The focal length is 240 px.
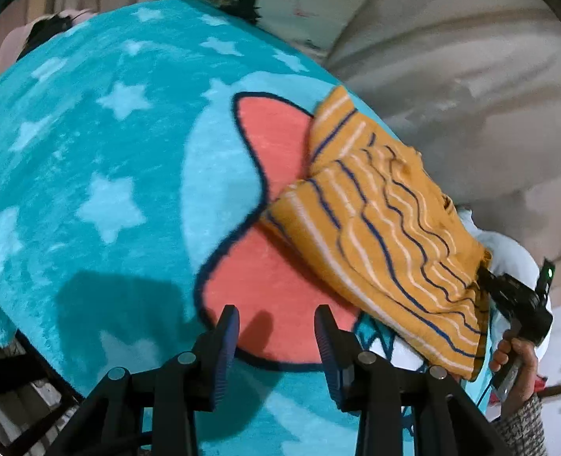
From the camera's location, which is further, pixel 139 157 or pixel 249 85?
pixel 249 85

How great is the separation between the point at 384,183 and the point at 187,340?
23.3cm

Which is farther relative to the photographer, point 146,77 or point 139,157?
point 146,77

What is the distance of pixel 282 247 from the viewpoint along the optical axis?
19.3 cm

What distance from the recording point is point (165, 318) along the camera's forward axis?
134 millimetres

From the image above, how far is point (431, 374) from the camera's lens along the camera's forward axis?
6.0 centimetres

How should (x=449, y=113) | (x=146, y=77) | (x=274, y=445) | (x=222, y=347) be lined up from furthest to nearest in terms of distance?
(x=449, y=113), (x=146, y=77), (x=274, y=445), (x=222, y=347)

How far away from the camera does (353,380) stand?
66 mm

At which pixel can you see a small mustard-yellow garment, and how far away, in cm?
(388, 239), 21.5 cm

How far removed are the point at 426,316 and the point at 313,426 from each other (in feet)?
0.534

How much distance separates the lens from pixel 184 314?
0.462ft

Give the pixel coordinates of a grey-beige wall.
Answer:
(455,81)

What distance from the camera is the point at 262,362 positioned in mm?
151

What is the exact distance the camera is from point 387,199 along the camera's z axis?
0.764 ft

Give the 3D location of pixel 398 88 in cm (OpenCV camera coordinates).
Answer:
(21.4, -25.9, 34.9)

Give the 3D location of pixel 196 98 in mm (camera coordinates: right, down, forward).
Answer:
(-82, -130, 206)

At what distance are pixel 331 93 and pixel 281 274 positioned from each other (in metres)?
0.227

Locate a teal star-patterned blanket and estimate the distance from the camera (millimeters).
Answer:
(93, 173), 139 millimeters

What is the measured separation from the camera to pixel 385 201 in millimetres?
230

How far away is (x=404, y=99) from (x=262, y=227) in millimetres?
384
